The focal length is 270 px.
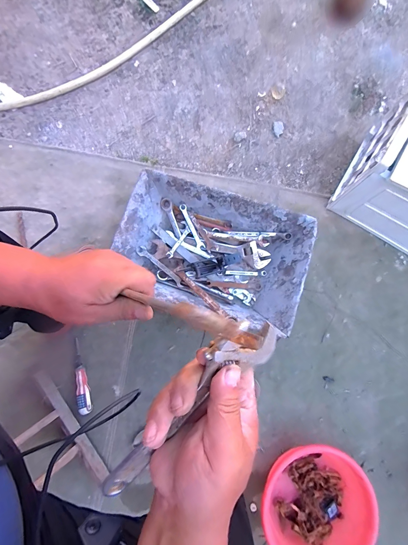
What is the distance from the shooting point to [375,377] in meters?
0.725

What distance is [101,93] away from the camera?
2.861 ft

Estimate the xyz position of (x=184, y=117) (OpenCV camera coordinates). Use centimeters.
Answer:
(-6.1, -49.7, 85.5)

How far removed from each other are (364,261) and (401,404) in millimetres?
396

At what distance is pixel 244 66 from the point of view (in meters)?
0.872

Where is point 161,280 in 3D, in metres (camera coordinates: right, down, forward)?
(-0.116, 0.023, 0.728)

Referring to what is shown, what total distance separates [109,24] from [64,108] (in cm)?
32.8

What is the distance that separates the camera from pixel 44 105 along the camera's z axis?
86.2 centimetres

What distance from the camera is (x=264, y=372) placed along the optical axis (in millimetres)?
723

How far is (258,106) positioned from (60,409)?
3.395ft

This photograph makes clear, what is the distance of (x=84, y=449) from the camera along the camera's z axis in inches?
26.19

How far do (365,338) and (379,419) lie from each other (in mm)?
212

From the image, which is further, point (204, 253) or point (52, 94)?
point (52, 94)

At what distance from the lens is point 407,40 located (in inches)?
34.39

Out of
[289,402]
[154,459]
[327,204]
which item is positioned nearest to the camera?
[154,459]

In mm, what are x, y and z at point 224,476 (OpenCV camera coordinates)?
(13, 136, 178)

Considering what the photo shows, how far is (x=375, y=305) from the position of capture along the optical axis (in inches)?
29.32

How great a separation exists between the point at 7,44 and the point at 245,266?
1.109 metres

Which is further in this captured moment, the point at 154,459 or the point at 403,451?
the point at 403,451

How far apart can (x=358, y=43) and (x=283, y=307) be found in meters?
0.907

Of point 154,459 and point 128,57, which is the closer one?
point 154,459

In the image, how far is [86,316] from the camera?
0.846 feet

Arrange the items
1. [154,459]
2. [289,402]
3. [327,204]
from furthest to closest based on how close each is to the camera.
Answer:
1. [327,204]
2. [289,402]
3. [154,459]
